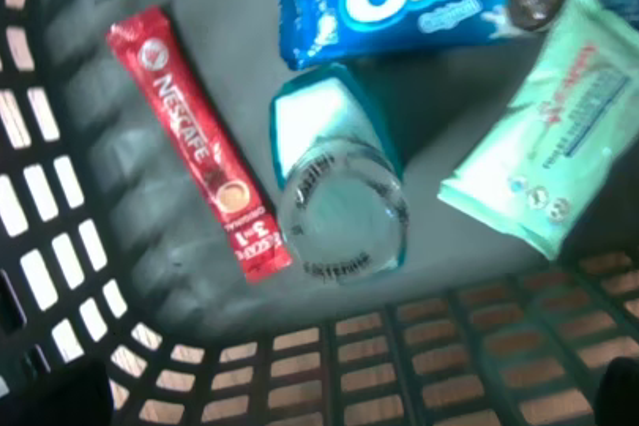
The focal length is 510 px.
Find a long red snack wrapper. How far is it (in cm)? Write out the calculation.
Pixel: (142, 38)
Endpoints: (131, 19), (278, 270)
Size in the image = sqrt((278 - 131)**2 + (270 - 19)**2) = 291 px
True size ~ 15.5 cm
Distance from the camera = focal length * true size / size in the image = 510 * 15.5 / 291 = 27.2 cm
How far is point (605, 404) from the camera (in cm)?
9.4
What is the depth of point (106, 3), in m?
0.27
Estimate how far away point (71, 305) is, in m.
0.24
